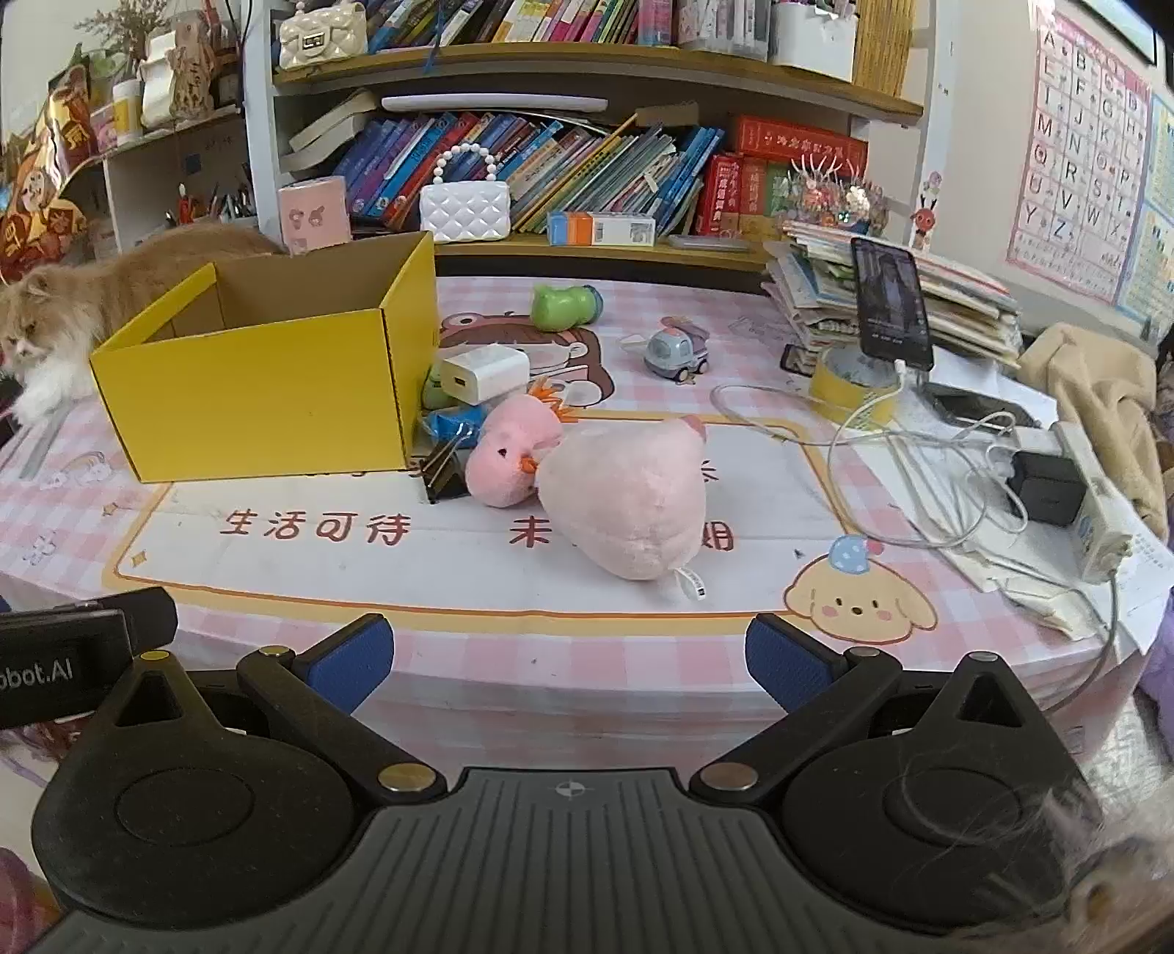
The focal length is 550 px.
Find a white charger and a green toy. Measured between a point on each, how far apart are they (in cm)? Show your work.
White charger: pixel (481, 374), depth ≈ 36.5 cm
Green toy: pixel (560, 304), depth ≈ 53.1 cm
Gap across the image ≈ 11.9 cm
Depth gap = 53.1 - 36.5 = 16.6 cm
Distance = √(gap across the image² + depth gap²) = √(11.9² + 16.6²) = 20.4 cm
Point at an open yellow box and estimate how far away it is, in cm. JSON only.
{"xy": [257, 388], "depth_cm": 31.2}
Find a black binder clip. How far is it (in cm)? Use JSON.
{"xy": [444, 473], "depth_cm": 34.3}
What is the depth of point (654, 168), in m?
0.682
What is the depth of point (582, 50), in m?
0.526
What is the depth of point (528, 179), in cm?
69.7
